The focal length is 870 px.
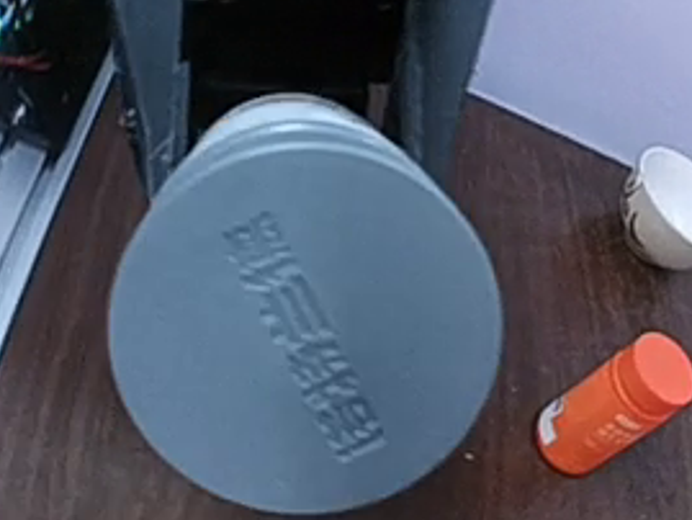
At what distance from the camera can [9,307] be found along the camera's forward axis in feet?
1.501

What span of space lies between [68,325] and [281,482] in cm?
38.4

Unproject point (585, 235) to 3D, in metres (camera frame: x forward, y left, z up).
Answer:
(0.735, -0.206, 0.019)

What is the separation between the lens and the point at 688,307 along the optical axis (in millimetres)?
747

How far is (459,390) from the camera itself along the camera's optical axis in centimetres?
11.4

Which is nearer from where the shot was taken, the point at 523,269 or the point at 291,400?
the point at 291,400

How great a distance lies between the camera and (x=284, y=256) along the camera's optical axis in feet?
0.353

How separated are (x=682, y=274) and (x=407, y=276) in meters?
0.733

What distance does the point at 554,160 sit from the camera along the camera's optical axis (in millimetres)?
781

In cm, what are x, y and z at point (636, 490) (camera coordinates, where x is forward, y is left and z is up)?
(59.3, -20.7, -16.9)

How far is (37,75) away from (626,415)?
43.4cm

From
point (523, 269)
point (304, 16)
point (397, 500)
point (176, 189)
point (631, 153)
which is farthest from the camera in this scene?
point (631, 153)

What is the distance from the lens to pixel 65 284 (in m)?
0.483

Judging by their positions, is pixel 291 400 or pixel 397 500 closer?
pixel 291 400

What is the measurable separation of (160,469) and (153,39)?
1.014ft

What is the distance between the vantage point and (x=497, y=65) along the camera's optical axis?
82.6 cm

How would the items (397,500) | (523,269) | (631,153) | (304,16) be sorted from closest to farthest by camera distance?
1. (304,16)
2. (397,500)
3. (523,269)
4. (631,153)

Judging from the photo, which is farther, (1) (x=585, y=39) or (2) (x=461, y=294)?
(1) (x=585, y=39)

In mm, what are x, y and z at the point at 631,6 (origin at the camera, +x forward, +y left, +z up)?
(763, -269, 233)

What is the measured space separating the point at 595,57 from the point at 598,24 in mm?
38

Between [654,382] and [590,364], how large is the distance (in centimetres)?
14.9

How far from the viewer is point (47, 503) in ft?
1.340

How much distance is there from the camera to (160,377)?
110mm
